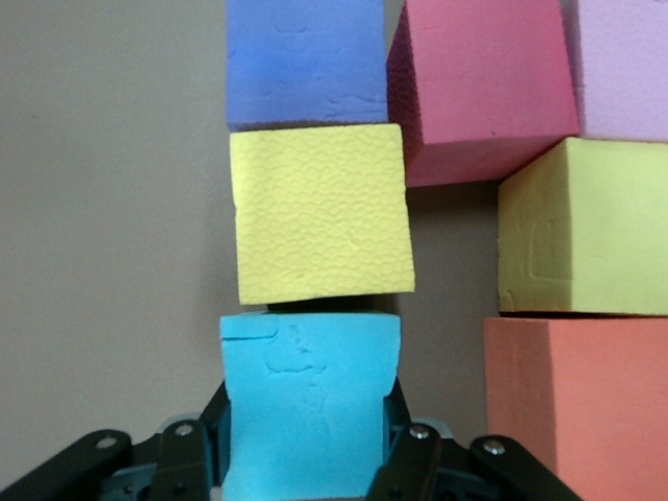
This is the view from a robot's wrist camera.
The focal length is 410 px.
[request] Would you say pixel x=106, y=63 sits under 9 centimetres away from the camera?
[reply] No
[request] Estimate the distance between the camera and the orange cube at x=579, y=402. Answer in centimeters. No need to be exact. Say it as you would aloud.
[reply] Fourteen centimetres
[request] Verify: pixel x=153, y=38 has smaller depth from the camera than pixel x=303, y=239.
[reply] No
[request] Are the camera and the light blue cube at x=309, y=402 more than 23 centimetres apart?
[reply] No
